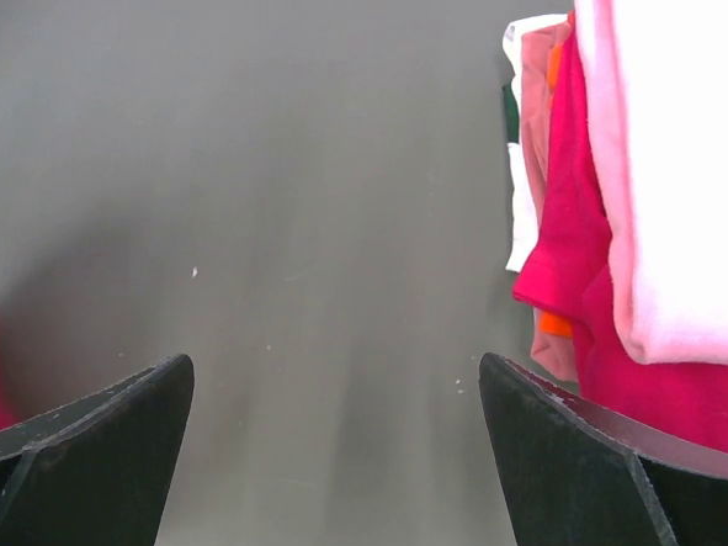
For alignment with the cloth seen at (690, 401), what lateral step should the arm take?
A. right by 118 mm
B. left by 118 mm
A
